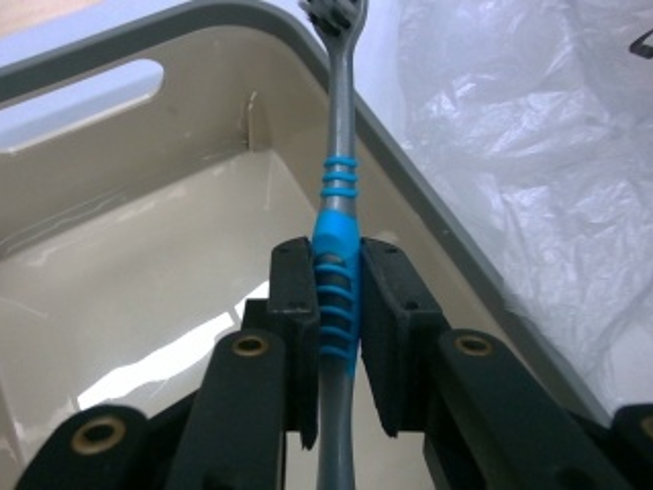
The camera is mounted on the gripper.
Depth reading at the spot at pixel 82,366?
About 0.196m.
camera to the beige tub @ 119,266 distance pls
About 0.216m.
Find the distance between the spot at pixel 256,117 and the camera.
About 0.230m.
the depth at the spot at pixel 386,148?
About 0.159m.
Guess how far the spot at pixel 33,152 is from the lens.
About 0.185m.
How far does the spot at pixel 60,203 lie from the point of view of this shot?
About 0.213m.
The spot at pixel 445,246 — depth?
About 0.153m.
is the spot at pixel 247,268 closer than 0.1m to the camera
No.
